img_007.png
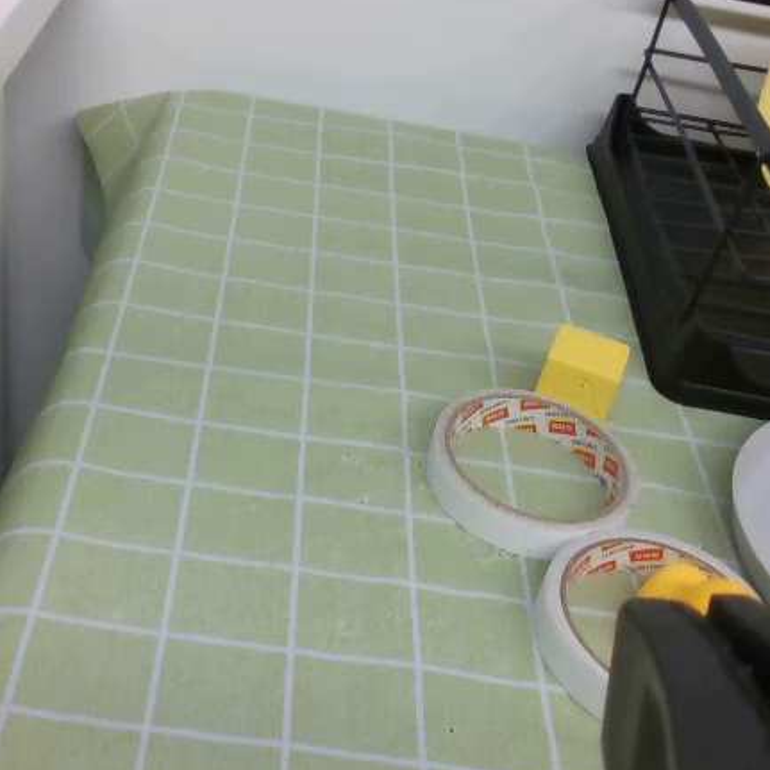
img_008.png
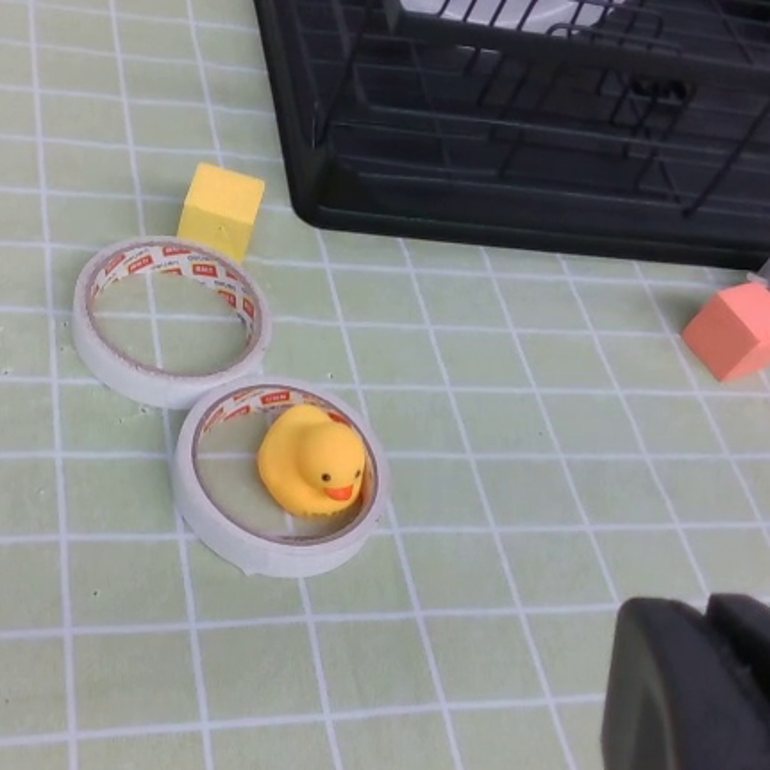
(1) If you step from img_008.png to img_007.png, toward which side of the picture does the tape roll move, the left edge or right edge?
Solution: right edge
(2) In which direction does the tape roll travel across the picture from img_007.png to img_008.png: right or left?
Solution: left
